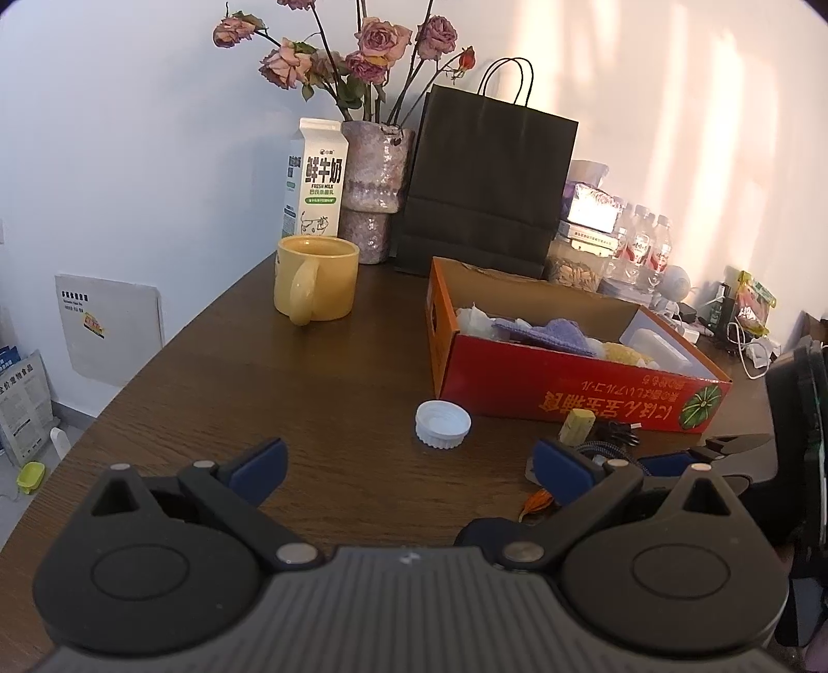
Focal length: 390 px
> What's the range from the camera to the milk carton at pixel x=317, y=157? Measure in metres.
0.513 m or so.
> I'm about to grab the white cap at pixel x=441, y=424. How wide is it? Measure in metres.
My estimate is 0.040 m.
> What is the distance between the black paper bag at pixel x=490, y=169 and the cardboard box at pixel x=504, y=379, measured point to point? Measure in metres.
About 0.423 m, straight-line.
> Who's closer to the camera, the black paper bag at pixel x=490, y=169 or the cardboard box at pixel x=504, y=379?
Pretty sure it's the cardboard box.
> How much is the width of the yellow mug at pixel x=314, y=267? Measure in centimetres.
9.1 cm
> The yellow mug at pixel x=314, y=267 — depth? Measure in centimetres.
Depth: 37.9 cm.
